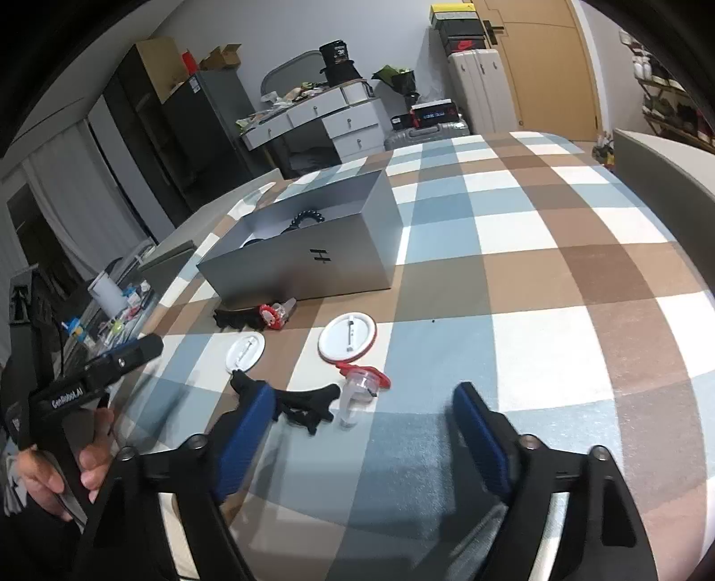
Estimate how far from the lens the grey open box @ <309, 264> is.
around 8.0 in
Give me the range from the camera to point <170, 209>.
around 86.5 in
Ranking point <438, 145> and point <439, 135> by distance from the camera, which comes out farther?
point <439, 135>
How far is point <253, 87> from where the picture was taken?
around 62.7 in
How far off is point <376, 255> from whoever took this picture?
around 7.3 in
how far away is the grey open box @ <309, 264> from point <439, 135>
around 54.0 in
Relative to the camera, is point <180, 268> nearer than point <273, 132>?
yes
